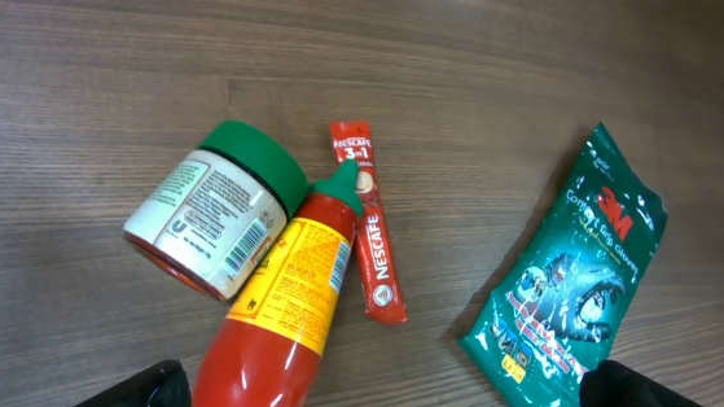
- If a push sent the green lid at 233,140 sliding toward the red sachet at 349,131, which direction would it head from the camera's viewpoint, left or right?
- right
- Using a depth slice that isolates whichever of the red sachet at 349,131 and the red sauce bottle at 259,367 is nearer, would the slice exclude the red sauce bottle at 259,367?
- no
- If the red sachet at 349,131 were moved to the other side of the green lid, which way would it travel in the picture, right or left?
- left
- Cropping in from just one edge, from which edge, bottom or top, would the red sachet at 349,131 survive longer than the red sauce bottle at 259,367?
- bottom
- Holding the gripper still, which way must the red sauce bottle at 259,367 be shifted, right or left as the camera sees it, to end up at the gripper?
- right
